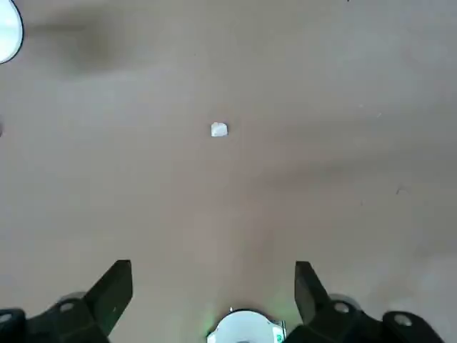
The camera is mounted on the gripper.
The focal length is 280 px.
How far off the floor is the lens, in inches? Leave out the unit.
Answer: 22.4
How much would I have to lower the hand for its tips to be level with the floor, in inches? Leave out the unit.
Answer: 17.0
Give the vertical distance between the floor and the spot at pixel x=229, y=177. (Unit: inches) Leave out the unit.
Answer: 0.0
